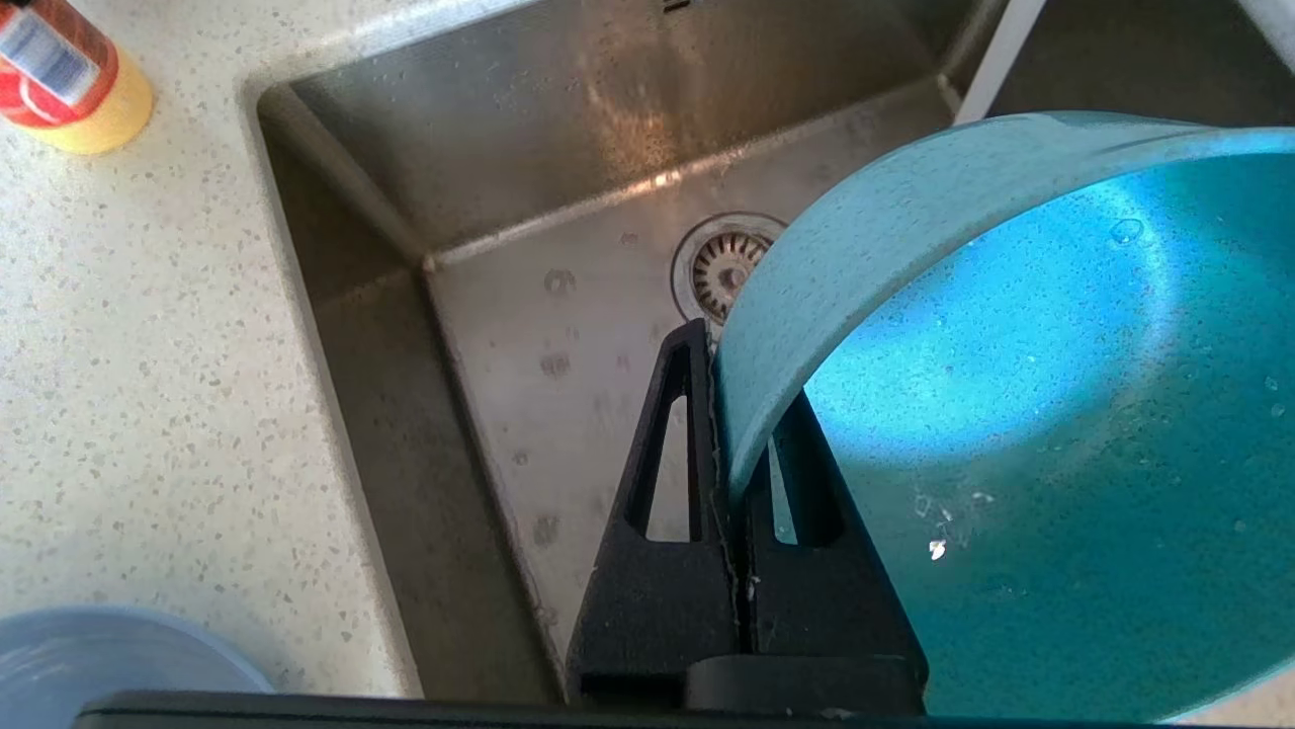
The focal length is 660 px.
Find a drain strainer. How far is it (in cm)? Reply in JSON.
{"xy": [721, 251], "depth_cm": 51.0}
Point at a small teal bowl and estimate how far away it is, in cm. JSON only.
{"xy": [83, 654], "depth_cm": 22.6}
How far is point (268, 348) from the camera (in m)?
0.272
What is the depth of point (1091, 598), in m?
0.139
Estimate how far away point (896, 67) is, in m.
0.480
